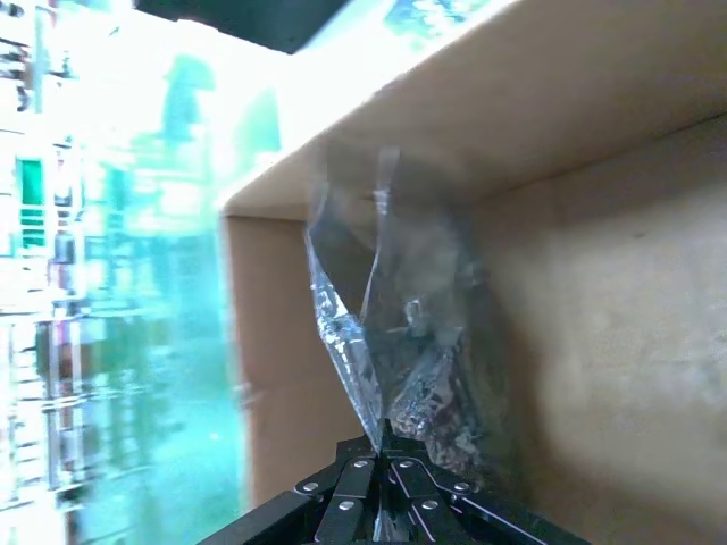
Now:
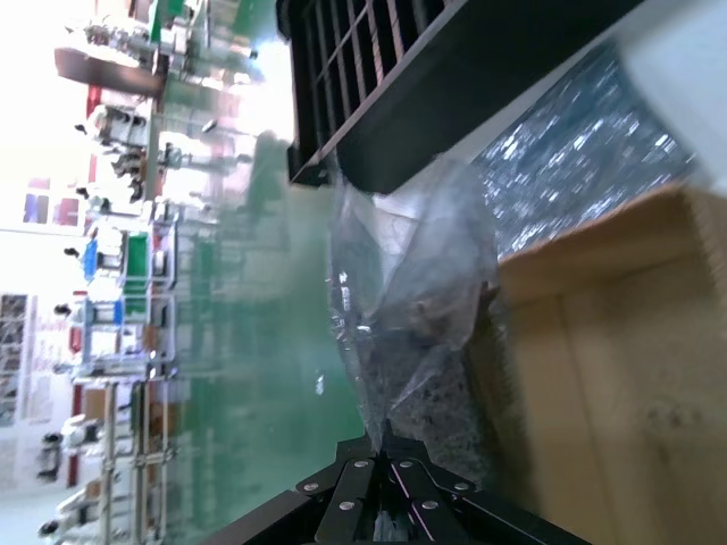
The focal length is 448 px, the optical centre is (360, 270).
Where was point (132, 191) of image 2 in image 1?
[17, 101]
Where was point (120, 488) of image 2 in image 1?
[27, 434]
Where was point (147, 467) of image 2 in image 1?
[58, 410]
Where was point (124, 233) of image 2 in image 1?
[14, 153]
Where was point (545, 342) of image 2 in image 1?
[525, 252]
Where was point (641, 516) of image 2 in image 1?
[673, 528]
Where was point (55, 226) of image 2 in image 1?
out of view
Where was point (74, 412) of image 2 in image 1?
out of view
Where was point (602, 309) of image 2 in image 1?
[631, 192]
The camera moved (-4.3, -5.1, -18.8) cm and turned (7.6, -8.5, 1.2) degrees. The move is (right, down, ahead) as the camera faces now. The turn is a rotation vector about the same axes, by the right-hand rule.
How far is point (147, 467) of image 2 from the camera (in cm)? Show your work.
Match in image 1: (58, 410)
Lens distortion: small
Corrected for the turn = (58, 410) rotated by (-7.6, 8.5, -1.2) degrees = (138, 469)
Disparity in x = 138 - 147 = -9 px, too small to triangulate
Depth ≈ 577.5 cm
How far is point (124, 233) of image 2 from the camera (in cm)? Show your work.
Match in image 1: (14, 153)
Lens distortion: small
Corrected for the turn = (14, 153) rotated by (-7.6, 8.5, -1.2) degrees = (115, 228)
Disparity in x = 115 - 124 = -9 px, too small to triangulate
Depth ≈ 604.9 cm
